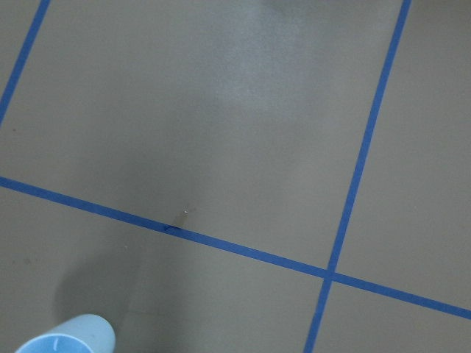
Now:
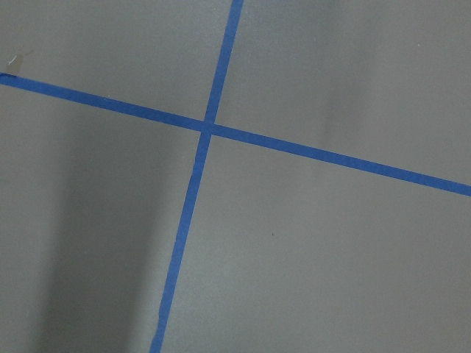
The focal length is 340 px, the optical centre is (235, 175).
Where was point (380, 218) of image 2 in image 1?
[425, 325]
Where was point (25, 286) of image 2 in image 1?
out of view
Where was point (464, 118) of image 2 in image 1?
out of view
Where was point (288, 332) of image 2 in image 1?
out of view
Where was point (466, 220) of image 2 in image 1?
out of view
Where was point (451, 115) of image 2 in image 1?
out of view
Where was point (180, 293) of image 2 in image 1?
out of view
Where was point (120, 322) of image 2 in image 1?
out of view
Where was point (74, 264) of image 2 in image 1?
out of view
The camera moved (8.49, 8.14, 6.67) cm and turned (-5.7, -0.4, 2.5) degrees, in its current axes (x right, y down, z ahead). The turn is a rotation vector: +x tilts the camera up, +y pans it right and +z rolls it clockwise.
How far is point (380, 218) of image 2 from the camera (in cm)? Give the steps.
Match in image 1: (425, 325)
Lens distortion: small
Corrected for the turn = (425, 325) rotated by (5.7, 0.4, -2.5) degrees = (427, 279)
Shift in y = 279 - 218 = 61 px
Pixels from centre = 279 - 175 = 104 px
Depth = (focal length * move down - pixels from centre * move ahead) / shift = (340 * 8.14 - 104 * 6.67) / 61 = (2767.6 - 693.68) / 61 = 2073.92 / 61 = 34.0 cm
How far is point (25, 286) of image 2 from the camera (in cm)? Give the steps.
Match in image 1: out of view, so can't triangulate
Depth by eye ≈ 31.6 cm
